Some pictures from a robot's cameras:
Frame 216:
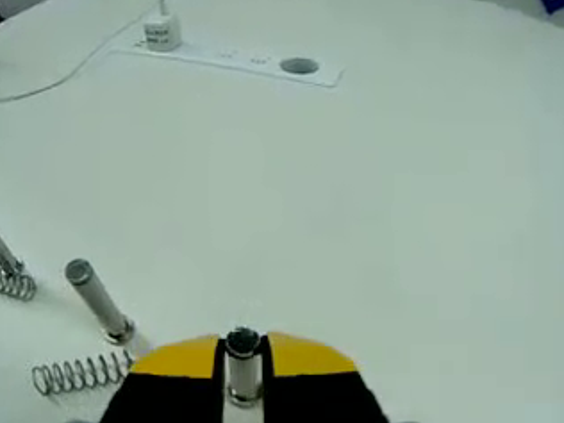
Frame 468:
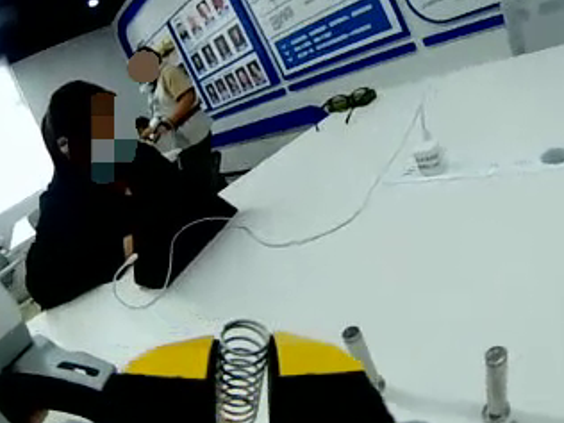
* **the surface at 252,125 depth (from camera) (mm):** 3583
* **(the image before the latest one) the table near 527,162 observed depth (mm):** 280
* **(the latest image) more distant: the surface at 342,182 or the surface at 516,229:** surface at 342,182
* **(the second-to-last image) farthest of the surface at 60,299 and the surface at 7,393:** surface at 60,299
